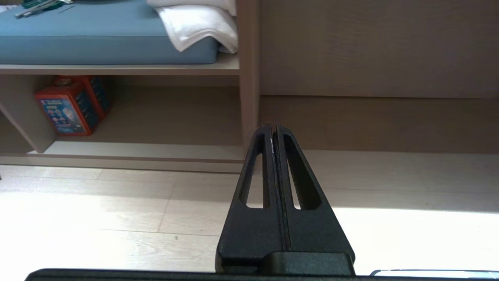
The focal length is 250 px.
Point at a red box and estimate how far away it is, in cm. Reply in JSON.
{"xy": [66, 106], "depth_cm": 94.6}
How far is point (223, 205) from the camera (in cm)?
85.9
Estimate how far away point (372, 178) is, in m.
0.916
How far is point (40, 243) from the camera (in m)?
0.784
